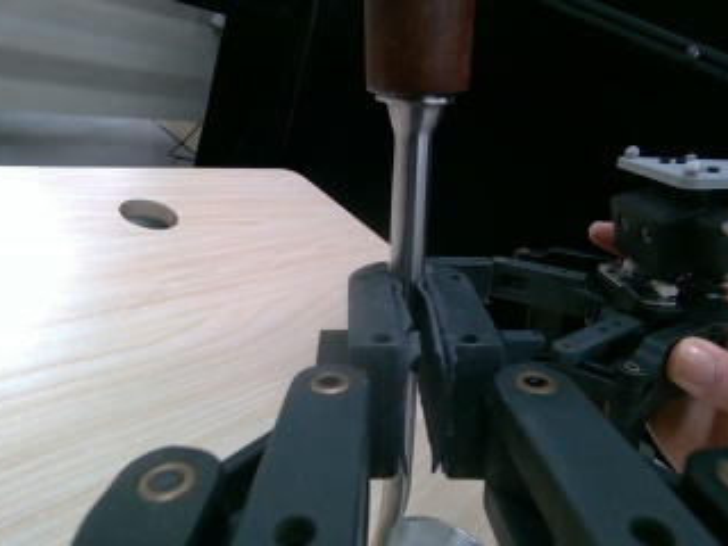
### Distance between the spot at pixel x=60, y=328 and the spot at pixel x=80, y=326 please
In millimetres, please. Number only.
11

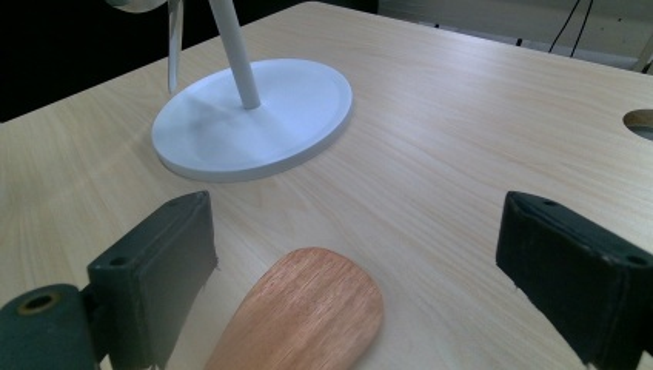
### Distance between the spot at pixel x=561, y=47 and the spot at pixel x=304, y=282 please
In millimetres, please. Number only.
1433

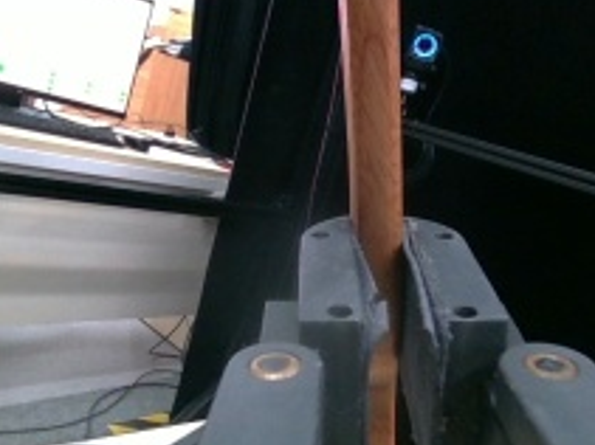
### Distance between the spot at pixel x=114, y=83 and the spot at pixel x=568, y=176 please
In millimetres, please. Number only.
1251

